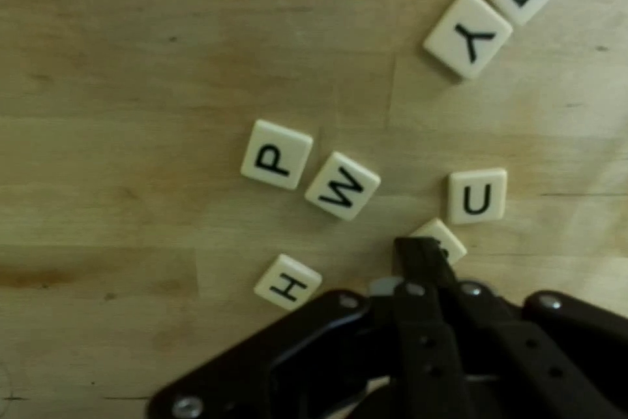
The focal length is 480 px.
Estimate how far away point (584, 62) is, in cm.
14.5
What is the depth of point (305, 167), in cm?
15.7
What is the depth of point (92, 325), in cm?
18.6
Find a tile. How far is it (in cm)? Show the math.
Position in the image: (471, 31)
Endpoints: (443, 15), (494, 55)
Size in pixels = sqrt((494 - 443)^2 + (55 - 15)^2) = 65 px
Physical size: about 1.9 cm
Distance from the camera = focal length * physical size / size in pixels = 480 * 1.9 / 65 = 14.0 cm
